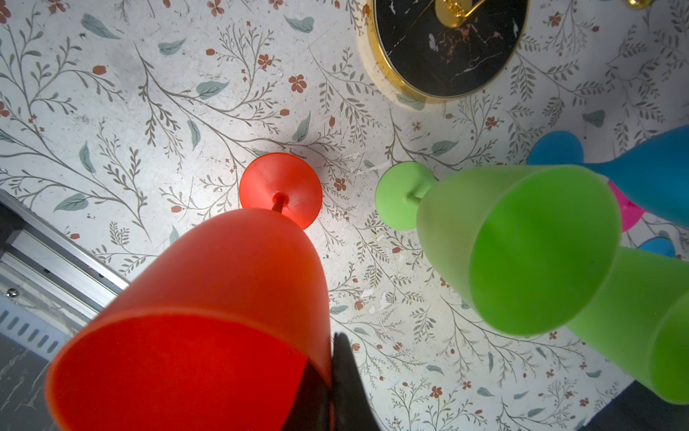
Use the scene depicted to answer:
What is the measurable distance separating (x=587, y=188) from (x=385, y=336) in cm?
26.2

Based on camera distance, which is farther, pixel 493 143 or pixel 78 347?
pixel 493 143

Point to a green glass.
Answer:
(518,246)

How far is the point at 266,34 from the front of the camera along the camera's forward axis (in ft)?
0.754

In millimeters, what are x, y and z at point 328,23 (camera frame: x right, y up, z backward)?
(-3, 169, -233)

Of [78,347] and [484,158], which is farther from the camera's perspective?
[484,158]

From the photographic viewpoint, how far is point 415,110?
0.854 feet

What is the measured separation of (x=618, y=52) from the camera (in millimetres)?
271

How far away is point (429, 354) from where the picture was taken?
12.97 inches

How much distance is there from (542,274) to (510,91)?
0.211m

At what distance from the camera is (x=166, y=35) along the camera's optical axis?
8.72 inches

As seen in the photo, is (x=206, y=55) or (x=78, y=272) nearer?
(x=206, y=55)

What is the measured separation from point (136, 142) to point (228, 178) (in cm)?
9.0

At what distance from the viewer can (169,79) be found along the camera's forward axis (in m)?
0.229

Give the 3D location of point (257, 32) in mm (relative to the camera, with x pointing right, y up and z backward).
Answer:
(-70, 157, -229)

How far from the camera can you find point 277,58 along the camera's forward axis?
0.235 meters

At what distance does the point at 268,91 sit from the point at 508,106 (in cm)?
26.4

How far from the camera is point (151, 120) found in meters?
0.235
